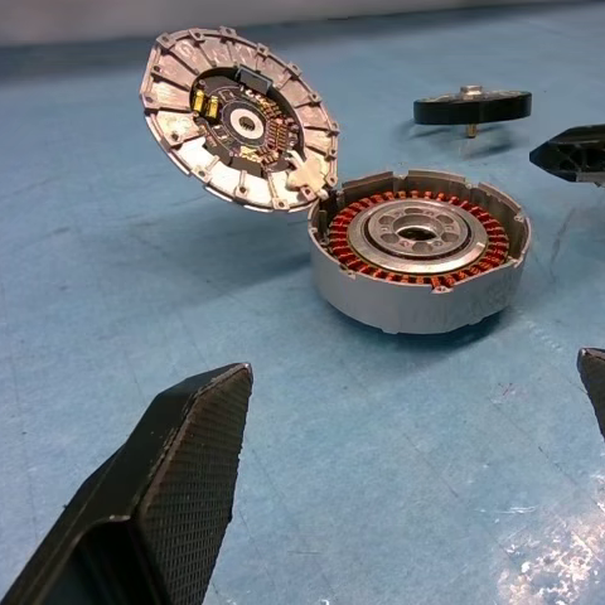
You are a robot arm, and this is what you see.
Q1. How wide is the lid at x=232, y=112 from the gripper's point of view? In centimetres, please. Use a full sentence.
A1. The span of the lid at x=232, y=112 from edge to edge is 9.0 centimetres.

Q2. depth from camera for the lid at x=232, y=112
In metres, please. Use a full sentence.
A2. Measured from the camera, the lid at x=232, y=112 is 0.215 metres away.

